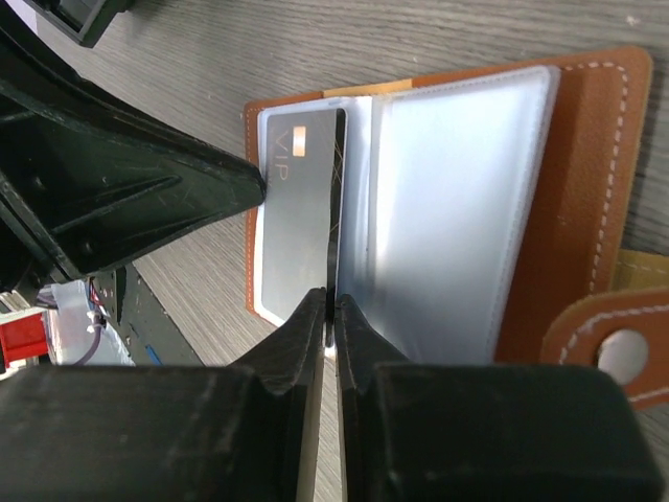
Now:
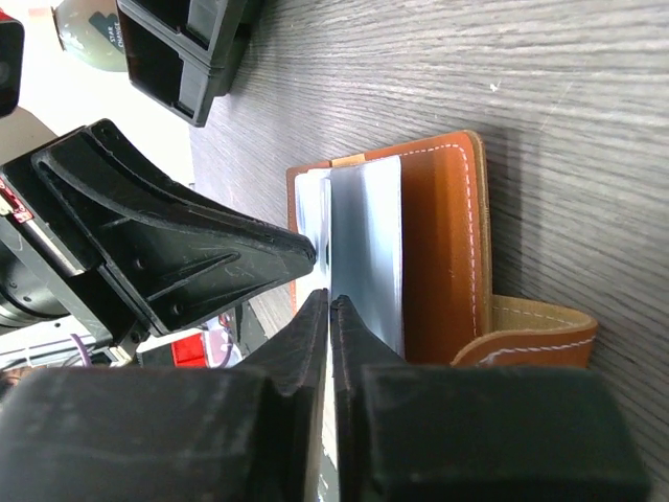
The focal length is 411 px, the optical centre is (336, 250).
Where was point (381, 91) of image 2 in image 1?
[429, 18]
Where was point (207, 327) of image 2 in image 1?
[56, 305]
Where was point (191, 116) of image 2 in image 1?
[77, 29]
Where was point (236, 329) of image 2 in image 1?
[116, 307]
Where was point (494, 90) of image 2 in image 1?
[633, 24]
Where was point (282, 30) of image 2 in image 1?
out of view
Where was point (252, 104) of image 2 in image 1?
[174, 27]
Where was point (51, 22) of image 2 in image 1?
out of view
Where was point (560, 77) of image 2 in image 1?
out of view
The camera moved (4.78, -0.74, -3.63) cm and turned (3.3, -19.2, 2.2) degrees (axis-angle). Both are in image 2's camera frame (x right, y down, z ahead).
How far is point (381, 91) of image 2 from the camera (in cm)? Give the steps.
In image 1: (429, 18)
Lens distortion: small
Corrected for the turn = (429, 18) rotated by (-3.3, 19.2, -2.2) degrees = (576, 12)
Disparity in x = 576 - 381 = 195 px
Pixels from centre = 576 - 336 = 240 px
Depth = (focal length × move right - pixels from centre × move ahead) / disparity = (411 × 4.78 - 240 × (-3.63)) / 195 = (1964.58 - (-871.2)) / 195 = 2835.78 / 195 = 14.5 cm
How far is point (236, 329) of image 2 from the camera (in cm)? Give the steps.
In image 1: (116, 307)
Lens distortion: small
Corrected for the turn = (116, 307) rotated by (-3.3, 19.2, -2.2) degrees = (272, 329)
Disparity in x = 272 - 236 = 36 px
Pixels from centre = 272 - 336 = -64 px
Depth = (focal length × move right - pixels from centre × move ahead) / disparity = (411 × 4.78 - (-64) × (-3.63)) / 36 = (1964.58 - 232.32) / 36 = 1732.26 / 36 = 48.1 cm
